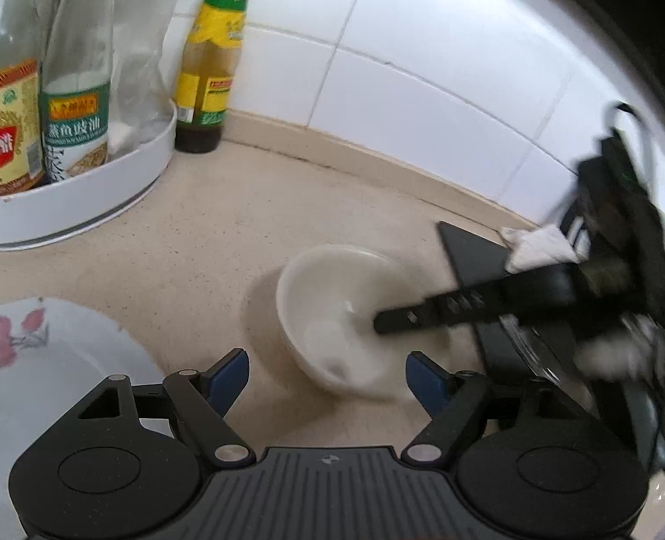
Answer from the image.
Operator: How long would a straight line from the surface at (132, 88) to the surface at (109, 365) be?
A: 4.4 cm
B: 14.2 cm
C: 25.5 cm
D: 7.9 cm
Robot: C
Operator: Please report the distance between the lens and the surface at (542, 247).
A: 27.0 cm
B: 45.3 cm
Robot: B
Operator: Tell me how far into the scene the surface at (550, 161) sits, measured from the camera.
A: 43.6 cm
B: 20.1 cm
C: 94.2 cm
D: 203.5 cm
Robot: A
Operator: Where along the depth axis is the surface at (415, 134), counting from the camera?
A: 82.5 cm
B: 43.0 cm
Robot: B
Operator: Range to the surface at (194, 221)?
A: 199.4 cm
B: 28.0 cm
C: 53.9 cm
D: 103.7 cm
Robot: B
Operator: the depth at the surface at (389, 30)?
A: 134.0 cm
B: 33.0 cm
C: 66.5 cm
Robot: B
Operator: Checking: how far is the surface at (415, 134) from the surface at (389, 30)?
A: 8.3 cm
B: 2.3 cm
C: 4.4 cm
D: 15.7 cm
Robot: D
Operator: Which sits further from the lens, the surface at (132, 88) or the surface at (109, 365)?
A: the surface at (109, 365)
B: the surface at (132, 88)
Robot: B
